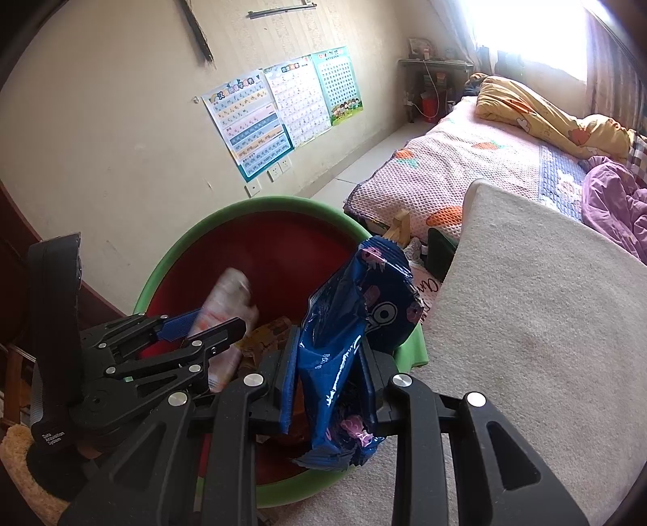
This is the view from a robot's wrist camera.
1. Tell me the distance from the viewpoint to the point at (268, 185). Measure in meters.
About 1.407 m
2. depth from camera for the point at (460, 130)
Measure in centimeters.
About 95.7 cm
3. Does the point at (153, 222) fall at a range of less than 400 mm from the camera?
No
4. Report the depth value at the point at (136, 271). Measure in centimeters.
About 101.7 cm
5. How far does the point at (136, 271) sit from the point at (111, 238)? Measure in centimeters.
About 23.3 cm
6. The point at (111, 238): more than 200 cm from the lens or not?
No
